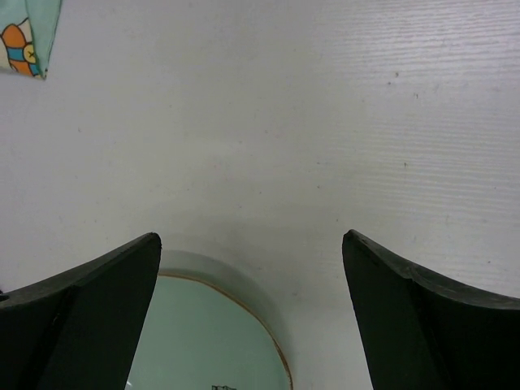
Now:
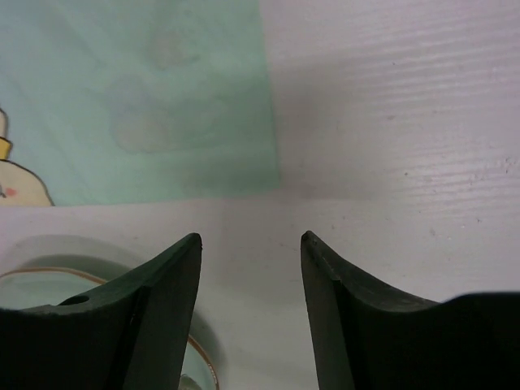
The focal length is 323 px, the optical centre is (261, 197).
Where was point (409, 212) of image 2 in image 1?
hidden
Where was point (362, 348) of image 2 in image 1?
on the gripper
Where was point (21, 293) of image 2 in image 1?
hidden
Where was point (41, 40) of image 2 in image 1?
[262, 125]
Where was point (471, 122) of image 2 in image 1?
out of view
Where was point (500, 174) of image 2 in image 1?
out of view
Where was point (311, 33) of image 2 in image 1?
[446, 163]
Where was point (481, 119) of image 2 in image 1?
out of view
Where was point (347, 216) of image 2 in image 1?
hidden
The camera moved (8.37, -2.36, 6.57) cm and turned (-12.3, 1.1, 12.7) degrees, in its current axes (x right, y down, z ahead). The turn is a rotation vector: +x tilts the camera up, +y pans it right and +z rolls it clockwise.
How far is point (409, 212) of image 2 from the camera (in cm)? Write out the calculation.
Match in image 1: hidden, so can't triangulate
Estimated depth ≈ 16.3 cm
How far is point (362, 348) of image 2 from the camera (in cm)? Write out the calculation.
Match in image 1: it moves with the camera, so can't triangulate
Estimated depth ≈ 5.8 cm
